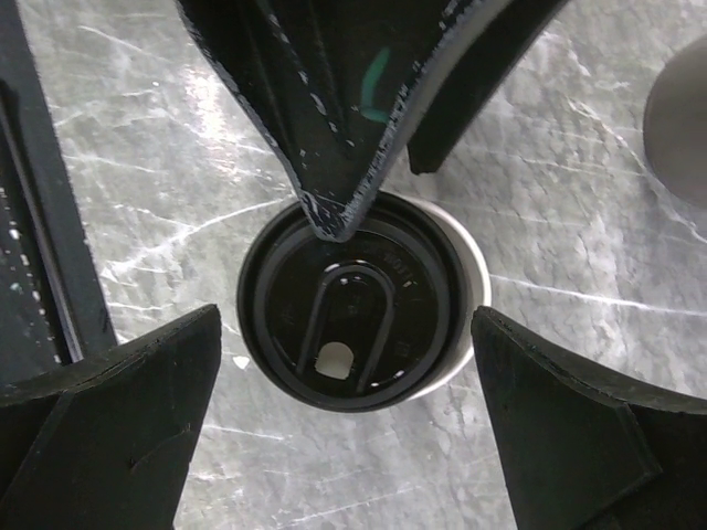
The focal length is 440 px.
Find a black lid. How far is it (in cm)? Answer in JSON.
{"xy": [377, 298], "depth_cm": 15.6}
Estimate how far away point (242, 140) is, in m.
0.256
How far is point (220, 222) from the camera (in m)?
0.262
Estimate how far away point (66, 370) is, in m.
0.090
